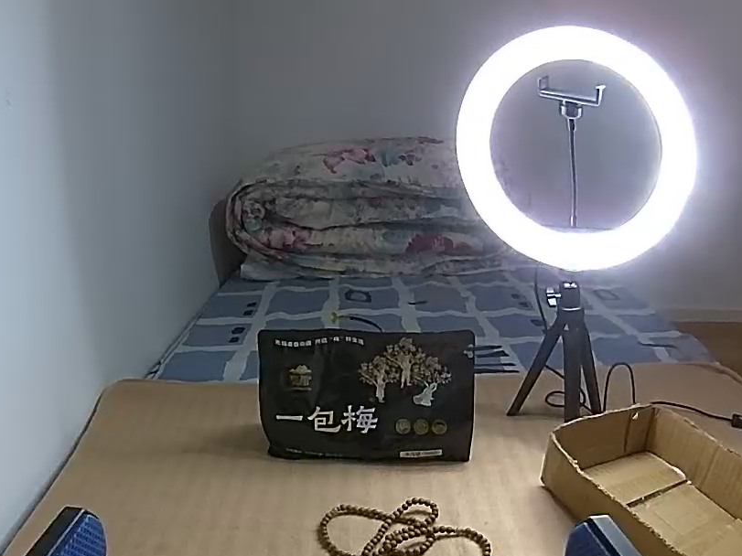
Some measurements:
From the camera, how far is the black snack bag at pixel (339, 392)?
0.62 m
From the camera, how far is the cardboard box at pixel (705, 516)?
0.47 m
Planning a pinch grasp on the black snack bag at pixel (339, 392): how wide is it?
0.14 m
How long would a straight line from the black snack bag at pixel (339, 392) to the cardboard box at pixel (705, 516) be?
0.42 m
